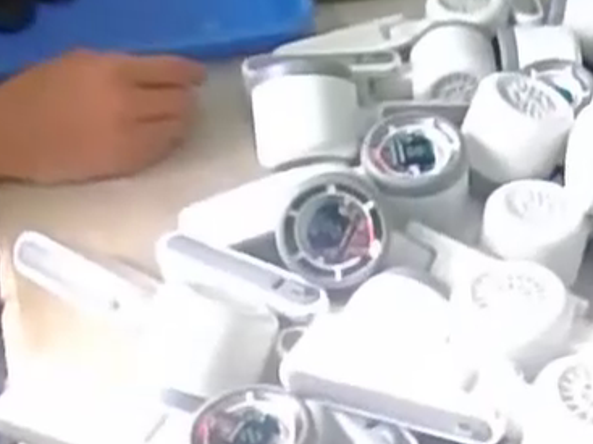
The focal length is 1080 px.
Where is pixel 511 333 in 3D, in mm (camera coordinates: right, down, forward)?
(100, 52, 492)

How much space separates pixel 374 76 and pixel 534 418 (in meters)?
0.349

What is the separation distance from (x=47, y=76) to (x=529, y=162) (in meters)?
0.316

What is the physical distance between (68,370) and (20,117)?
0.742ft

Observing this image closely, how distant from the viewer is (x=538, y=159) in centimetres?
62.0

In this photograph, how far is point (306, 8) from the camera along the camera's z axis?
92.9cm

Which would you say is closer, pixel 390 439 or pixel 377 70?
pixel 390 439

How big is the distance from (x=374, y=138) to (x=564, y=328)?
0.597 ft

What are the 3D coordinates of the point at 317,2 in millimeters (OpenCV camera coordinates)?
(20, -184, 924)

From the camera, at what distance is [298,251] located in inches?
22.12

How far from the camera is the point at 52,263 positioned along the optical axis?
2.046 feet

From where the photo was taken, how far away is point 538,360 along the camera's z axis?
478mm

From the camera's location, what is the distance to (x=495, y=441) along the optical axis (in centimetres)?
46.1

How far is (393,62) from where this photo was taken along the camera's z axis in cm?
74.4

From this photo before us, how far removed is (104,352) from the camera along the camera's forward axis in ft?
1.860

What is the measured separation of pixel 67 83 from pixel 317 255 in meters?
0.250

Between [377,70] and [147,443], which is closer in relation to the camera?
[147,443]

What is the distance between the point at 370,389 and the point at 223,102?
1.155ft

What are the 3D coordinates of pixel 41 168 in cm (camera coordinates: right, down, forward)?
(-16.5, -3.4, 74.4)

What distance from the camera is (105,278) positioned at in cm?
58.7
